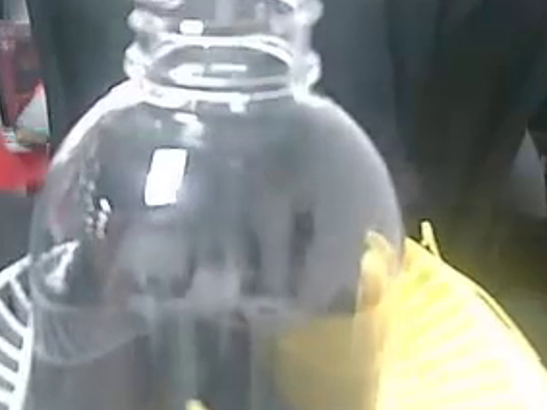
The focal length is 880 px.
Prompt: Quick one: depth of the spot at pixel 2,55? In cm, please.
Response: 143.3cm from the camera.

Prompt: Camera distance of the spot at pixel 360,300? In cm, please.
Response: That's 9.5cm.

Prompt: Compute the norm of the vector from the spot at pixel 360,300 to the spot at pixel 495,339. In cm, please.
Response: 1.8cm or so.

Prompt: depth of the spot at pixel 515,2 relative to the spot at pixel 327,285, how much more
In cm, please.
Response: 52.3cm more distance.

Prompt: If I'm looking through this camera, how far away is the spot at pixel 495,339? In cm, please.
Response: Somewhere near 10.2cm.

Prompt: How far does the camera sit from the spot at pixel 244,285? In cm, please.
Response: The camera is 9.0cm from the spot at pixel 244,285.

